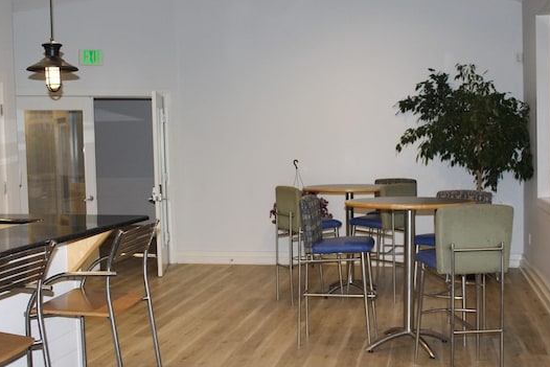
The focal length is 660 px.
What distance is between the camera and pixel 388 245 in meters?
7.05

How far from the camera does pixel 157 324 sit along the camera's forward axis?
5281 mm

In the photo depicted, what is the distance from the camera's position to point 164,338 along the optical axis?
486 cm

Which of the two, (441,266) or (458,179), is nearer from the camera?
(441,266)

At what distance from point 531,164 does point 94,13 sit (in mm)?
5107

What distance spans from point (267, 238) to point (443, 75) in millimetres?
2735

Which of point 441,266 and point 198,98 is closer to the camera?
point 441,266

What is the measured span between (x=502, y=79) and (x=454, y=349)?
4157 millimetres

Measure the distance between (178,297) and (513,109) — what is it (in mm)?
3827

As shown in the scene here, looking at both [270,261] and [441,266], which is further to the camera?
[270,261]

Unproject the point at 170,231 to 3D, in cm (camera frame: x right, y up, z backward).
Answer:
(-124, -57, -788)

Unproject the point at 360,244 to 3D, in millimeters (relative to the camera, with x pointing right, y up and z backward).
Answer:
(591, -421, -4608)

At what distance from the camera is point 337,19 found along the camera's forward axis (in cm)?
765

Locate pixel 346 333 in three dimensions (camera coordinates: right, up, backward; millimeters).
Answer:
(528, -1103, -4886)

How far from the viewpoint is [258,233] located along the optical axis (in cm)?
792

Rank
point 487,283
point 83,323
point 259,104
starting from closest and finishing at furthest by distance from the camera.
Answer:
point 83,323
point 487,283
point 259,104

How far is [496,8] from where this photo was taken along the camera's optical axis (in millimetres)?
7289

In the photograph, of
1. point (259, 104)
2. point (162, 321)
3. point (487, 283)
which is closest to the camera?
point (162, 321)

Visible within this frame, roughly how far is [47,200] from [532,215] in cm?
525

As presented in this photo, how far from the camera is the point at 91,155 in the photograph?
7555 mm

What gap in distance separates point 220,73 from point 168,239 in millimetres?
2071

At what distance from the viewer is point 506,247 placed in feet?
12.6

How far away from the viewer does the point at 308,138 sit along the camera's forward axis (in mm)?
7764
